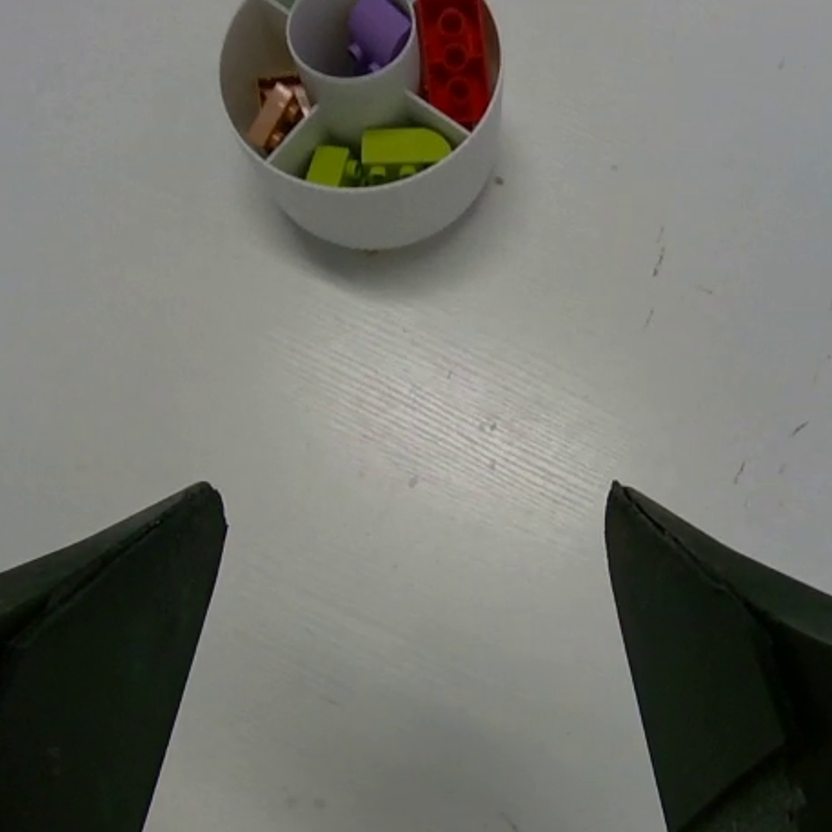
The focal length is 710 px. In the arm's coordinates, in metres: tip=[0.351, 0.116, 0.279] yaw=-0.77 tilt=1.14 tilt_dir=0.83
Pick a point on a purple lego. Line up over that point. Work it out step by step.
Purple lego: at (380, 26)
Where the gripper would land: (456, 567)
Error right in the picture ≈ -0.036 m
Error up in the picture ≈ 0.257 m
Picture right, in the arm's axes = (cos(yaw), sin(yaw)) = (cos(-0.77), sin(-0.77)) = (0.718, -0.696)
Picture up, in the arm's axes = (-sin(yaw), cos(yaw)) = (0.696, 0.718)
Move = error right × picture right + error up × picture up = -0.036 × (0.718, -0.696) + 0.257 × (0.696, 0.718) = (0.153, 0.210) m
Target = tip + move = (0.351, 0.116) + (0.153, 0.210) = (0.504, 0.326) m
Length of the move = √(0.153² + 0.210²) = 0.260 m
Lined up before the move (within 0.02 m)? 0.260 ≥ 0.02, so no
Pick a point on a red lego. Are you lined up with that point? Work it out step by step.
Red lego: at (456, 80)
Where the gripper would land: (456, 567)
Error right in the picture ≈ 0.002 m
Error up in the picture ≈ 0.244 m
Picture right, in the arm's axes = (cos(yaw), sin(yaw)) = (cos(-0.77), sin(-0.77)) = (0.718, -0.696)
Picture up, in the arm's axes = (-sin(yaw), cos(yaw)) = (0.696, 0.718)
Move = error right × picture right + error up × picture up = 0.002 × (0.718, -0.696) + 0.244 × (0.696, 0.718) = (0.171, 0.174) m
Target = tip + move = (0.351, 0.116) + (0.171, 0.174) = (0.522, 0.290) m
Length of the move = √(0.171² + 0.174²) = 0.244 m
Lined up (within 0.02 m)? 0.244 ≥ 0.02, so no
